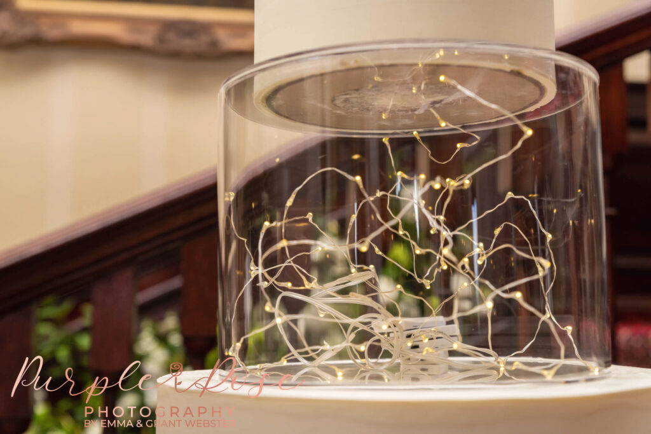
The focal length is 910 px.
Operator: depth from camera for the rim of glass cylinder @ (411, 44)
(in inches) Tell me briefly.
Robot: Estimated at 19.4in.
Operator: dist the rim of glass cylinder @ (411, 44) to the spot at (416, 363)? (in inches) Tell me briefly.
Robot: Straight line: 7.3in.
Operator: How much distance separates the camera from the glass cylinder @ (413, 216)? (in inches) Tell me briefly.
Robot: 22.3in, roughly.
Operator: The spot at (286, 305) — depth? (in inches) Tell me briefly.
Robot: Estimated at 21.7in.
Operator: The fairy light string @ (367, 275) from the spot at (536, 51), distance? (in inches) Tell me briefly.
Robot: It's about 6.4in.
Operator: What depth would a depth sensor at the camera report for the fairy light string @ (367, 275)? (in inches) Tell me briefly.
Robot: I'd say 21.3in.
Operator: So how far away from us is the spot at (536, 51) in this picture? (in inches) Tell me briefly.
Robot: I'd say 19.8in.
